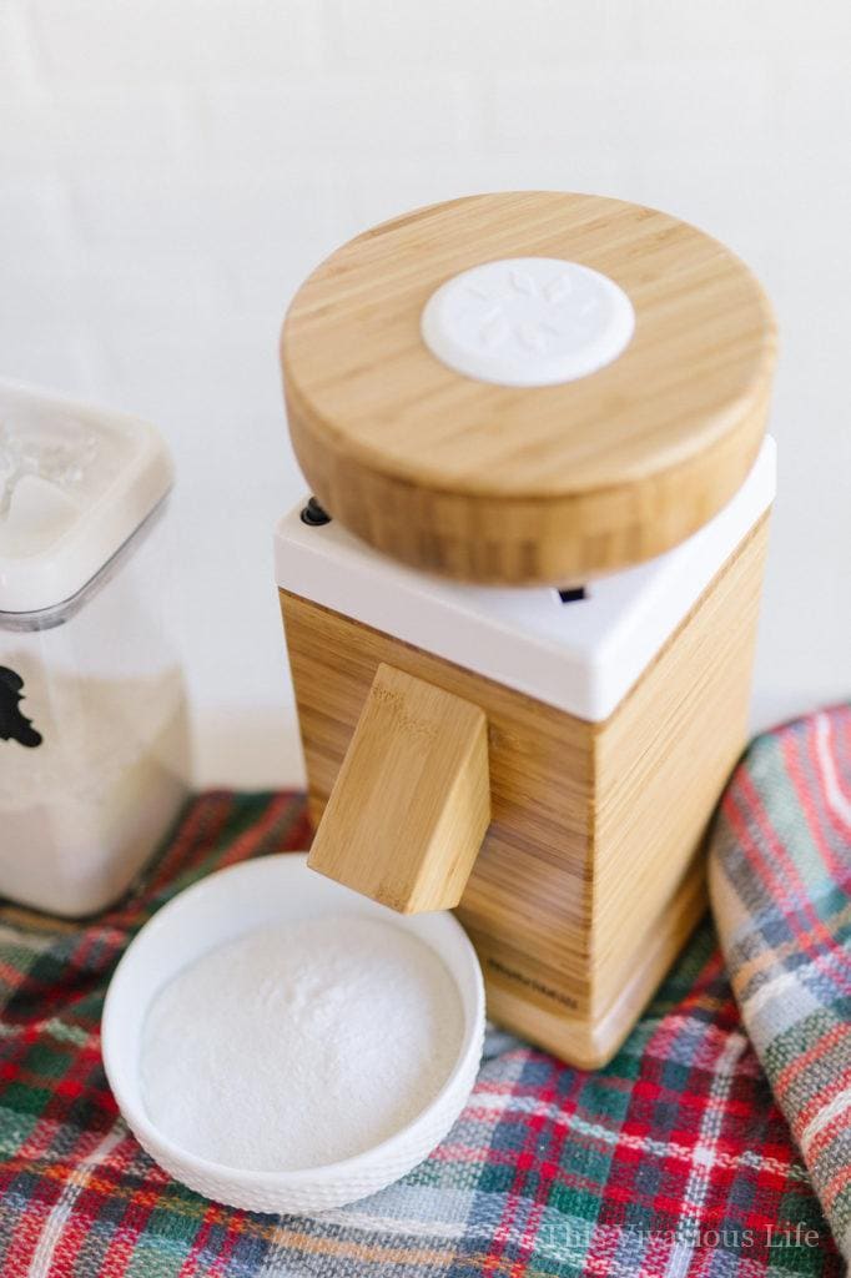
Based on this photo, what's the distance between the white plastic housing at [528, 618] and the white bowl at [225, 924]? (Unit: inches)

11.1

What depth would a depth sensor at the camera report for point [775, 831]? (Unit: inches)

44.0

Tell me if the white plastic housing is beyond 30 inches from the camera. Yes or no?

Yes.

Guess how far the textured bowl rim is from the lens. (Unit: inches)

38.0

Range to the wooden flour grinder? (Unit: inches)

34.4

